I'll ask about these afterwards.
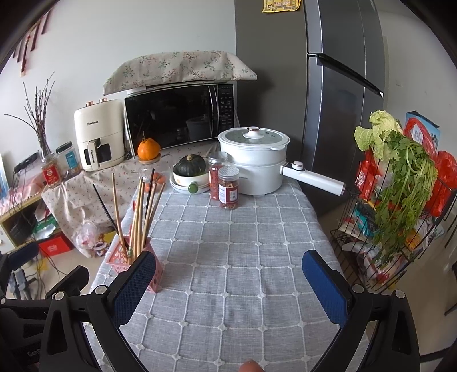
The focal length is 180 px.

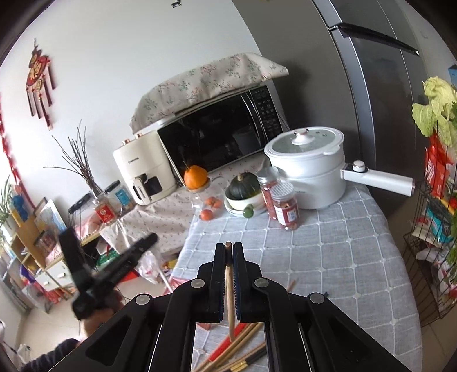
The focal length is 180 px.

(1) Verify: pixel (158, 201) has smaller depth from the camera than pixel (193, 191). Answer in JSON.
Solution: {"result": false}
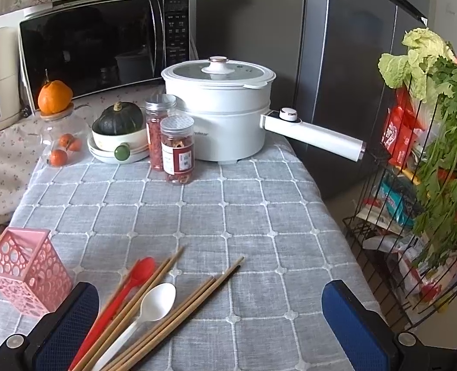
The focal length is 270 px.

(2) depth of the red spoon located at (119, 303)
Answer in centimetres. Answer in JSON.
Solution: {"result_cm": 28}
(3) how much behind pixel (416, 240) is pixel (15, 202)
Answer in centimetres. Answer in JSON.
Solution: {"result_cm": 20}
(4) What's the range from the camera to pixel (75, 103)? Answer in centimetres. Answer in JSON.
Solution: {"result_cm": 59}
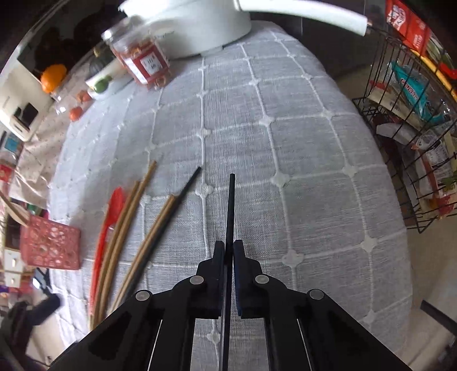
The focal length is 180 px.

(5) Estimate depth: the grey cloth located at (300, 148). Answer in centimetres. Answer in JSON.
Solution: {"result_cm": 15}
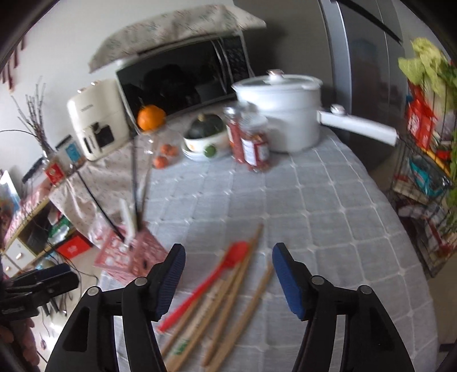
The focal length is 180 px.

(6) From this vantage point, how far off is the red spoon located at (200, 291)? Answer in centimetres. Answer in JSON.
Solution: {"result_cm": 22}
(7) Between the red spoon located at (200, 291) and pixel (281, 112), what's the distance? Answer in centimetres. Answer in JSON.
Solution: {"result_cm": 37}
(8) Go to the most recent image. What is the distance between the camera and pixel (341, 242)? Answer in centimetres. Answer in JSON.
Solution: {"result_cm": 23}
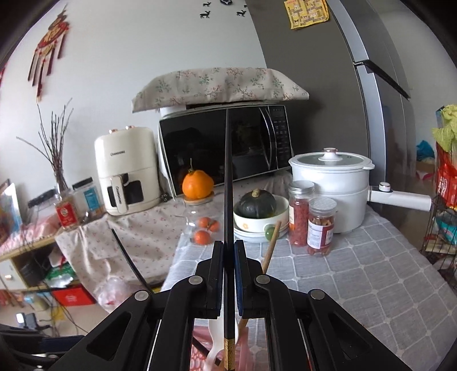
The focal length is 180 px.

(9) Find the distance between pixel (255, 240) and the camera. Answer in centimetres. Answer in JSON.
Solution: {"result_cm": 42}
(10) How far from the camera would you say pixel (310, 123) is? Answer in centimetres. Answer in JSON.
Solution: {"result_cm": 68}
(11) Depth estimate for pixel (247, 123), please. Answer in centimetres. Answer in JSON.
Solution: {"result_cm": 53}
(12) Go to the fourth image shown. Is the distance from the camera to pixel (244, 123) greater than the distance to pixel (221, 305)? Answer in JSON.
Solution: {"result": true}
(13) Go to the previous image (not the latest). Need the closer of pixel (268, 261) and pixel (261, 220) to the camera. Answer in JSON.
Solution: {"result": "pixel (268, 261)"}
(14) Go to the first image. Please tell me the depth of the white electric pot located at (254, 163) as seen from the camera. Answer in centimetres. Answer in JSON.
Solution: {"result_cm": 49}
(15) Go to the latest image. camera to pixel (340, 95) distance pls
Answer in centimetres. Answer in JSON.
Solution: {"result_cm": 47}
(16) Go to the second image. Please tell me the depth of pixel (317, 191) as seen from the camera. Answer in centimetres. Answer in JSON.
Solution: {"result_cm": 42}
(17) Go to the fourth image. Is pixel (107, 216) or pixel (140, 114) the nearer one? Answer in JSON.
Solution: {"result": "pixel (107, 216)"}
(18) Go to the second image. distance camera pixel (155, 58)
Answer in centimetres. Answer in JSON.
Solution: {"result_cm": 72}
